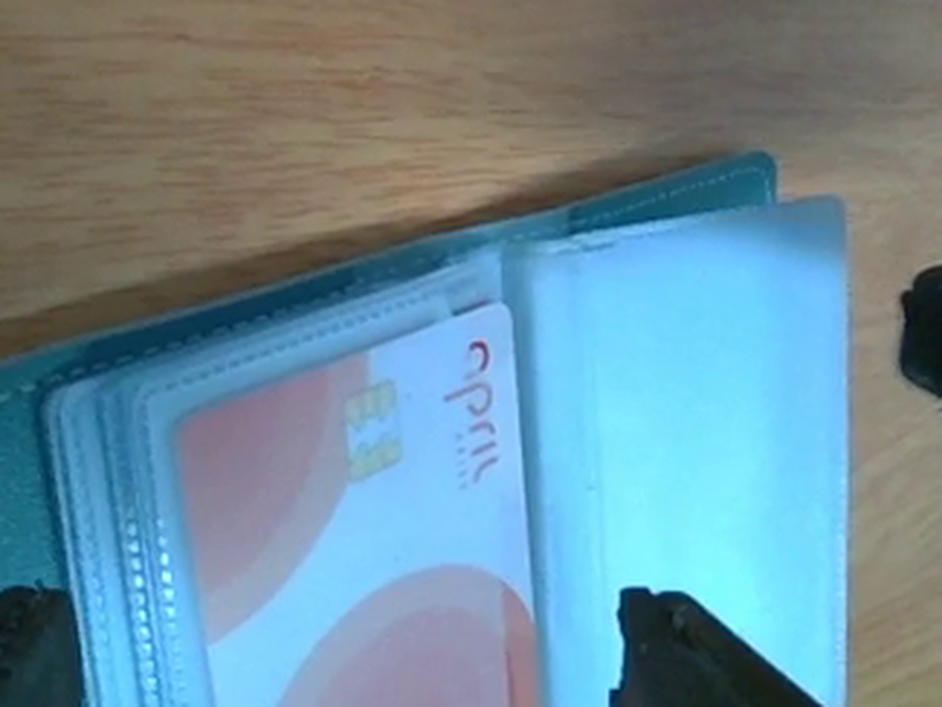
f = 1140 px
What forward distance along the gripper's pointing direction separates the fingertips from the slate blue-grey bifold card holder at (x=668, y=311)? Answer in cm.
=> Approximately 8.1 cm
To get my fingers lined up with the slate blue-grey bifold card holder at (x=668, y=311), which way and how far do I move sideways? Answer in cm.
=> Right 4.8 cm
